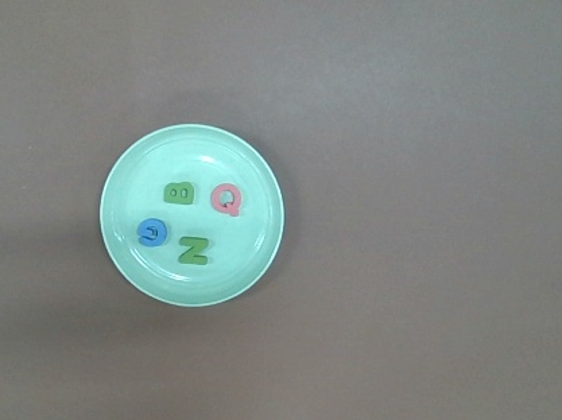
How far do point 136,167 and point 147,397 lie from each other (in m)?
0.276

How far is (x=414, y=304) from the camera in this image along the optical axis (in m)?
0.611

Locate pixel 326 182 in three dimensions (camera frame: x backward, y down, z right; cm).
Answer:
(-58.8, -3.0, 4.9)

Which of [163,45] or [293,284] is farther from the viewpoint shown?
[293,284]

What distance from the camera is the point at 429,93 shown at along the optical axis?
22.96 inches

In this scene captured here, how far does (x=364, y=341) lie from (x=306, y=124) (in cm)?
25.9

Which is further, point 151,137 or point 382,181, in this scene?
point 382,181

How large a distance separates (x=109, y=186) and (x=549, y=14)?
19.55 inches

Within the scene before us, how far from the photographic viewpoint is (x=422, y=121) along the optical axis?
587mm

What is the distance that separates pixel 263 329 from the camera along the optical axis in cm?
60.3

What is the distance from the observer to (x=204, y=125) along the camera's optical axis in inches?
21.52

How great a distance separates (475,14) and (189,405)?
21.32 inches

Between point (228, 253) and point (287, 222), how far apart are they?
75 millimetres

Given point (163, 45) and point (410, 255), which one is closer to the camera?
point (163, 45)

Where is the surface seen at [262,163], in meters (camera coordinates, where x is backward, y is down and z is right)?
(-0.557, -0.048, -0.021)

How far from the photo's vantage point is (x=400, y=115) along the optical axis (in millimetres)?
584

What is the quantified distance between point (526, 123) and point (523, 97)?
0.027 meters

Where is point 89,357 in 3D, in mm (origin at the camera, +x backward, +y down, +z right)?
(-593, 175, -228)

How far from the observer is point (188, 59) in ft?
1.842

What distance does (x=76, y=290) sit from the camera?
1.910 ft

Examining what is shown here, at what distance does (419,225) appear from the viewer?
1.970 feet
